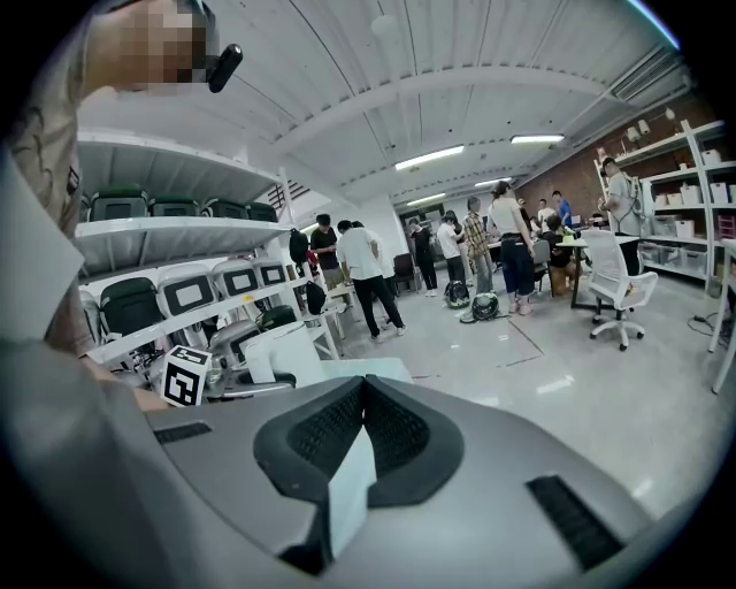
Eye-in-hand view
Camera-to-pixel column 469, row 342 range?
Approximately 5.3 ft.
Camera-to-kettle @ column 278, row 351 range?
Approximately 0.9 ft.
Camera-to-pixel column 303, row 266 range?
Approximately 4.3 ft.
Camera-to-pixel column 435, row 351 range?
Approximately 5.5 ft.
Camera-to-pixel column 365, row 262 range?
Approximately 6.9 ft.
